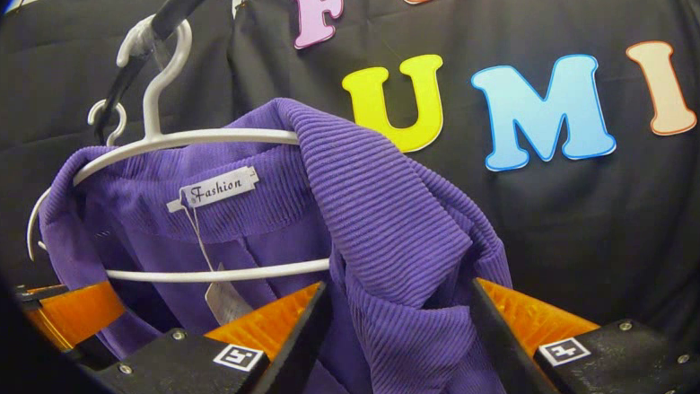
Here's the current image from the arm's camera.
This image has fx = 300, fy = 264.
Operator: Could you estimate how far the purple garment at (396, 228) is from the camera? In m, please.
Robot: It's about 0.128 m away.
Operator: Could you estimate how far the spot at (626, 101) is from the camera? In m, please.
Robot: It's about 0.480 m away.
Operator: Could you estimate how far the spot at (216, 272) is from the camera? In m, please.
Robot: It's about 0.167 m away.
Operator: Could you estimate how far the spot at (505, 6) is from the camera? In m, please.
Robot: It's about 0.603 m away.
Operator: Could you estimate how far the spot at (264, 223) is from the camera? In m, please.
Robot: It's about 0.166 m away.
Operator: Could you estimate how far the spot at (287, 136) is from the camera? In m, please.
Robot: It's about 0.142 m away.
